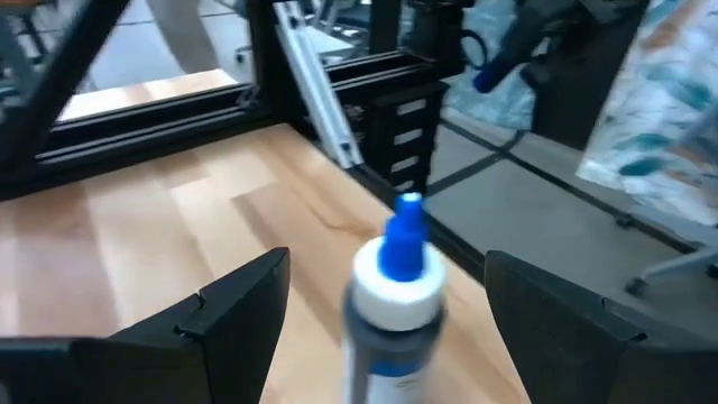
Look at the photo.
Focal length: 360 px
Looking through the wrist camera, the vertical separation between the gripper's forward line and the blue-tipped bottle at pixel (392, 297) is 4 mm down.
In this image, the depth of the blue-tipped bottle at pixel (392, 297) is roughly 102 mm.
